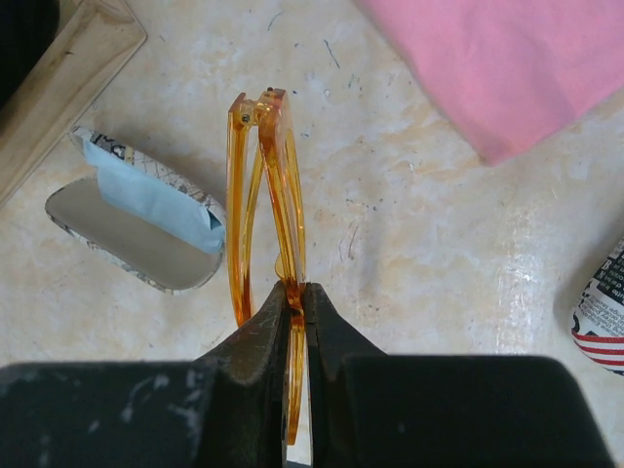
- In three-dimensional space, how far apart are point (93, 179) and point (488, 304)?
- Point (93, 179) and point (488, 304) are 35.4 cm apart.
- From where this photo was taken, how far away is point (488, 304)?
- Point (488, 304) has a depth from the camera of 26.6 cm.
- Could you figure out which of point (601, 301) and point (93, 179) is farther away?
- Between point (601, 301) and point (93, 179), the more distant from the lens is point (93, 179).
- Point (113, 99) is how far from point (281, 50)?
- The actual distance between point (281, 50) and point (113, 99) is close to 16.6 cm.
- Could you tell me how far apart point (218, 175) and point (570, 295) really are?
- Point (218, 175) and point (570, 295) are 27.4 cm apart.
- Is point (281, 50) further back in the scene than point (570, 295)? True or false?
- true
